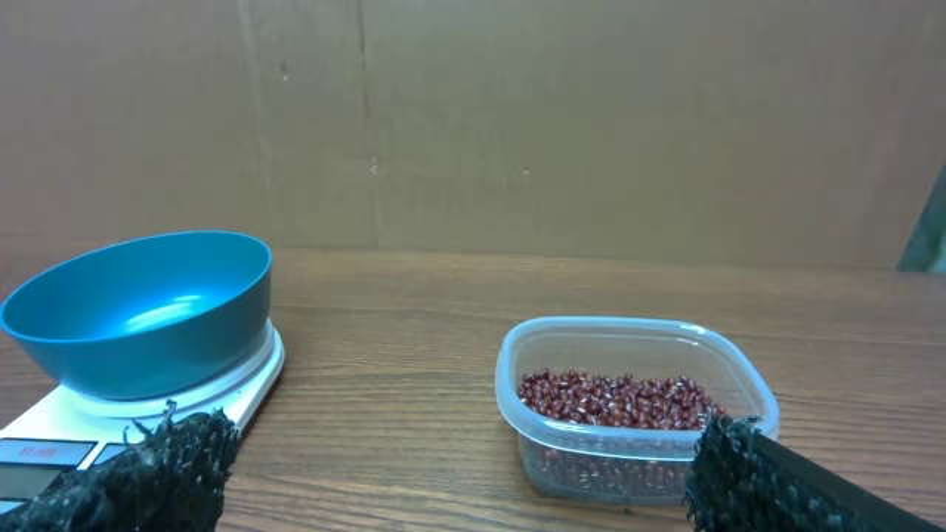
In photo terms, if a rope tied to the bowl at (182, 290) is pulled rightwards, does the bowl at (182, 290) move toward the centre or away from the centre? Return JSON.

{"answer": "toward the centre"}

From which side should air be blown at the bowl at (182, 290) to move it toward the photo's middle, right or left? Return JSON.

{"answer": "left"}

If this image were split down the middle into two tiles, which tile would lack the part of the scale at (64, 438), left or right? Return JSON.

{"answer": "right"}

